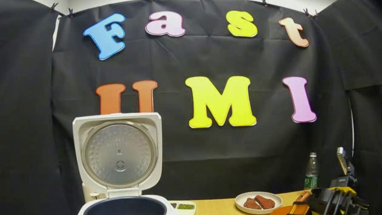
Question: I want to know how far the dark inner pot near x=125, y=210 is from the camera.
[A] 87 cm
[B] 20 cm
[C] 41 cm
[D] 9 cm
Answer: C

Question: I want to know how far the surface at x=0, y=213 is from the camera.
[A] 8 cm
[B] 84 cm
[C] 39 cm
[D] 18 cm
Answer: C

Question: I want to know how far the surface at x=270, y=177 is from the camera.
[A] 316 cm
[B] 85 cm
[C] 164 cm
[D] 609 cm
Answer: B

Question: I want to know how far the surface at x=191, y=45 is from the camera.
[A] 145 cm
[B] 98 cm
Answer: B

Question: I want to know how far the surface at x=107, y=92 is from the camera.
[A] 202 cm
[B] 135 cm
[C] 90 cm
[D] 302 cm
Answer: C

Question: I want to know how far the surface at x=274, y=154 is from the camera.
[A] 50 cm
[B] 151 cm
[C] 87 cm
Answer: C

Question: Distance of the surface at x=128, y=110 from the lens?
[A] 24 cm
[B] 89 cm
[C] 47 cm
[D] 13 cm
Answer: B

